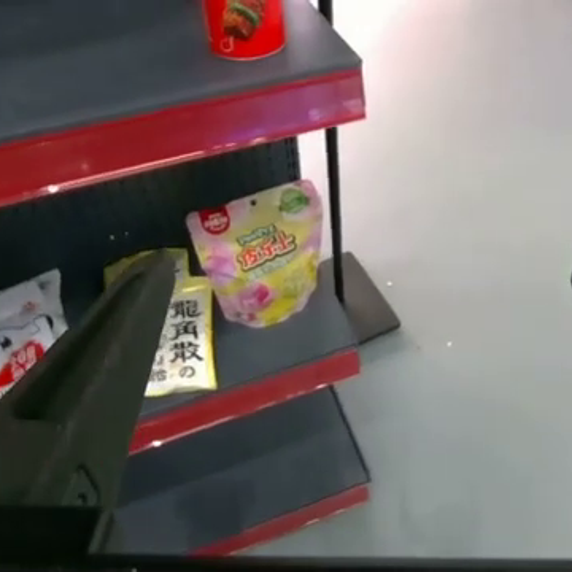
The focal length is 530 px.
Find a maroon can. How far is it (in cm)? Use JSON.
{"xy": [245, 26], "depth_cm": 42.2}
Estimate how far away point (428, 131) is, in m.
2.079
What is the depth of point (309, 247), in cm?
74.1
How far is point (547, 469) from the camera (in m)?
1.239
